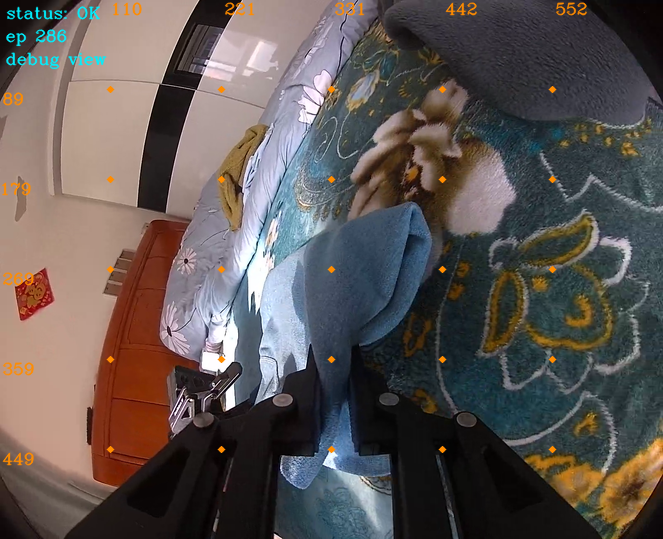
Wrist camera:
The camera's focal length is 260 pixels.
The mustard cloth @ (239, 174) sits 0.60 m from the camera.
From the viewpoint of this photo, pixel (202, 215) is 1.21 m away.
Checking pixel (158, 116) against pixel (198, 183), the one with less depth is pixel (158, 116).
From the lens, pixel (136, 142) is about 1.24 m away.
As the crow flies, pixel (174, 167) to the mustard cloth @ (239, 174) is 1.44 m.
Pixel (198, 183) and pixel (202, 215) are 0.70 m apart.
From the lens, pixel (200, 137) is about 1.41 m away.
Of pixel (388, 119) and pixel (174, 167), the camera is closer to pixel (388, 119).
